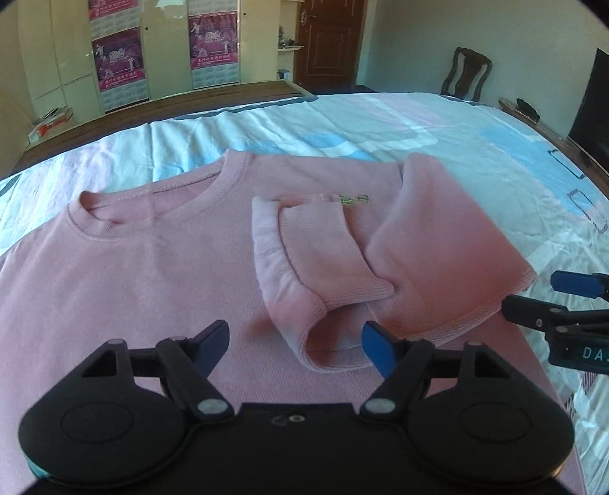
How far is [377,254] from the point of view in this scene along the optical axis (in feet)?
0.675

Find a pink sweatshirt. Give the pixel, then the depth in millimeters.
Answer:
(145,274), 186 millimeters

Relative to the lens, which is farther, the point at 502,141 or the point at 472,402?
the point at 502,141

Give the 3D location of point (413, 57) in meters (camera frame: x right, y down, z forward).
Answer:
(1.174, -2.040, 2.166)

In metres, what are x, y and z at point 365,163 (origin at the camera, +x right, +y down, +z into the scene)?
(0.075, -0.105, 0.298)

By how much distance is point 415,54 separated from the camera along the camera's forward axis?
6.986 ft

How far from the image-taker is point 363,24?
238.6 centimetres

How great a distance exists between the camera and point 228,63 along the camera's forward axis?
189.2cm

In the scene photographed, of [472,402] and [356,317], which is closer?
[472,402]

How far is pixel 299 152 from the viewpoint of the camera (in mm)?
318

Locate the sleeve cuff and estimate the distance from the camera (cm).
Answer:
[327, 248], 20.1 cm

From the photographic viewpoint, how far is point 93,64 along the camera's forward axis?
4.360 ft

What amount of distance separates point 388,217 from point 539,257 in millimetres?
203

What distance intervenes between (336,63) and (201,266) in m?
3.418

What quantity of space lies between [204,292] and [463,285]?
0.609 ft

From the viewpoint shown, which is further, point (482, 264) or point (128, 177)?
point (128, 177)

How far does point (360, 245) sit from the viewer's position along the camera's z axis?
0.709 feet

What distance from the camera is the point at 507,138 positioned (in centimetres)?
44.4

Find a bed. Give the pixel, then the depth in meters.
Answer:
(438,126), 0.421 meters

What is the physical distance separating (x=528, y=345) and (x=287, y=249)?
0.213 m
